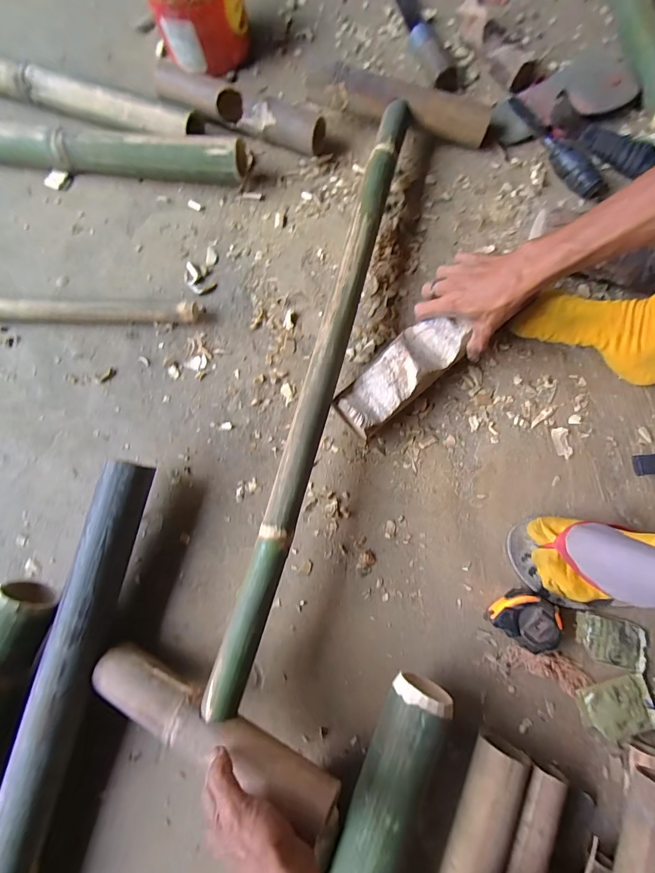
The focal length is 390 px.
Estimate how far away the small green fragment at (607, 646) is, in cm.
45.4
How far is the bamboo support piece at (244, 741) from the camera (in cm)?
37.0
